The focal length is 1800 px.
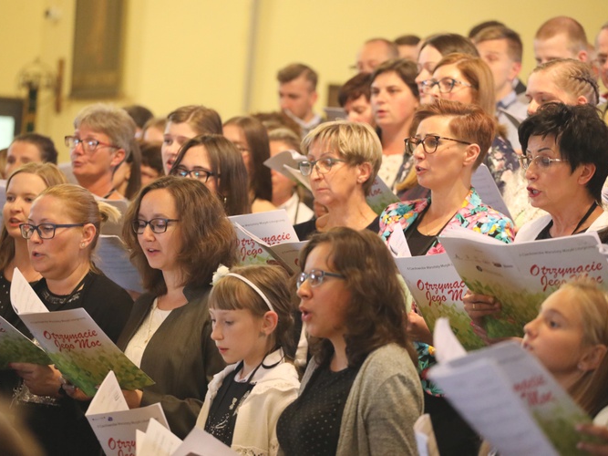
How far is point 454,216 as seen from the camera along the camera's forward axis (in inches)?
230

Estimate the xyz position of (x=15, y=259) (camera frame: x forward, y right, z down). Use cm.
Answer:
(728, -117, 13)

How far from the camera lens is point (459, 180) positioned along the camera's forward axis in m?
5.99

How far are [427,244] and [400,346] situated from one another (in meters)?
1.39

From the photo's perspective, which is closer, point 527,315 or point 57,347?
point 527,315

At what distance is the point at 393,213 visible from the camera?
6138mm

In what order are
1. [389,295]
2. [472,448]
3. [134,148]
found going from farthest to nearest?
[134,148] > [472,448] > [389,295]

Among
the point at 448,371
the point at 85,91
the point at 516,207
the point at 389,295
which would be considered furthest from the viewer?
the point at 85,91

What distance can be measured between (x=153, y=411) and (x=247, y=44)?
11.9 m

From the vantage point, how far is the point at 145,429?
4.85 metres

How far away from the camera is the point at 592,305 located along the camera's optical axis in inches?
152

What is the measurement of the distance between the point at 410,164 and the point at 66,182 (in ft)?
5.10

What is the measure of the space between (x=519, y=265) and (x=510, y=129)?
364 cm

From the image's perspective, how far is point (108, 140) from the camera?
870cm

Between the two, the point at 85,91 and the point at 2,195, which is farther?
the point at 85,91

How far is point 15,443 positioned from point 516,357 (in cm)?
115

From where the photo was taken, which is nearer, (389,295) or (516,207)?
(389,295)

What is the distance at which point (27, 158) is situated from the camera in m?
9.29

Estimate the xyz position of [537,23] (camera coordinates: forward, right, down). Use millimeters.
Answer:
(13412, 1740, -1526)

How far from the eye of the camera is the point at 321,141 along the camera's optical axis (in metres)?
6.70

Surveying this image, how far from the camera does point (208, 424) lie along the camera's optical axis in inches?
202

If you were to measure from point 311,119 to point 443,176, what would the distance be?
6.91m

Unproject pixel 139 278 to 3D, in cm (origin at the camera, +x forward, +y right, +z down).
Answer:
(695, -63, 20)
